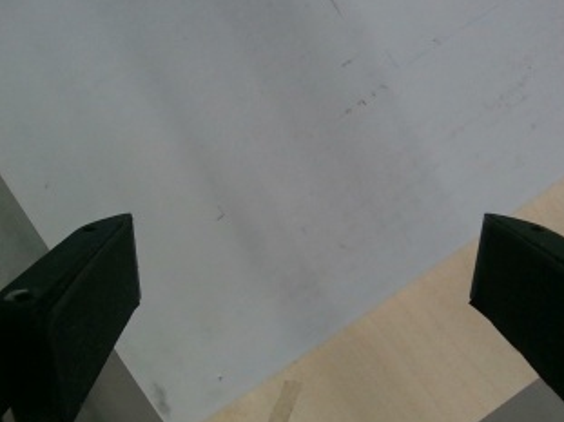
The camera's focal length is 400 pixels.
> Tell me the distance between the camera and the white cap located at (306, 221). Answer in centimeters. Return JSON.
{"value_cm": null}
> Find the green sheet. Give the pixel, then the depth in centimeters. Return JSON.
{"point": null, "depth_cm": null}
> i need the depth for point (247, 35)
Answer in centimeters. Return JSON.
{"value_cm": 25.0}
